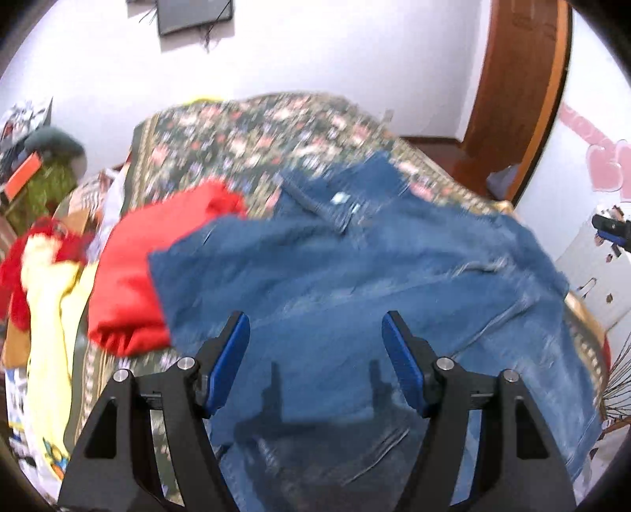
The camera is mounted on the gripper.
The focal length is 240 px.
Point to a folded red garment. (138, 276)
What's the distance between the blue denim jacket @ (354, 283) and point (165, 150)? 47.5 centimeters.
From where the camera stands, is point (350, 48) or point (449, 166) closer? Point (350, 48).
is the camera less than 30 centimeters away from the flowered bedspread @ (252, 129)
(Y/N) N.
